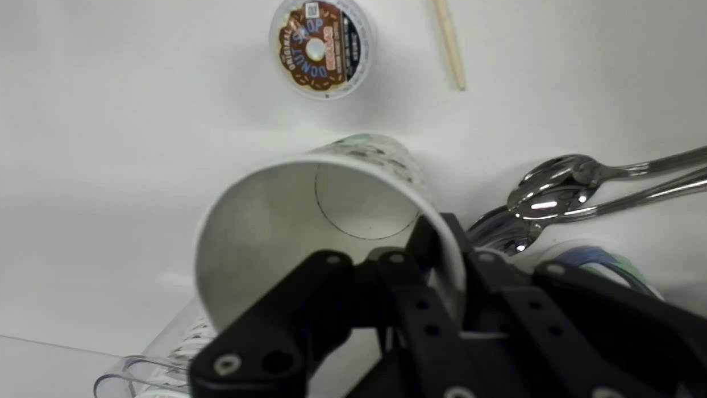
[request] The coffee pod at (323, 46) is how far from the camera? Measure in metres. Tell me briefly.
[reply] The coffee pod at (323, 46) is at a depth of 0.191 metres.
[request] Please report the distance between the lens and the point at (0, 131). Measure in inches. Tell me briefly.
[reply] The distance from the camera to the point at (0, 131) is 12.6 inches.
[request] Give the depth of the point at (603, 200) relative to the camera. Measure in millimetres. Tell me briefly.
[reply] The distance from the camera to the point at (603, 200) is 238 millimetres.
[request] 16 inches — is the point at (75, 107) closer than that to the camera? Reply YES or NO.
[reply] YES
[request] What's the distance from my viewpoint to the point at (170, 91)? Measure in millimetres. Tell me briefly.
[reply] The estimated depth of the point at (170, 91) from the camera is 272 millimetres.
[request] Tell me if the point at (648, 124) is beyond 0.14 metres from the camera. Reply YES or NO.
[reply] YES
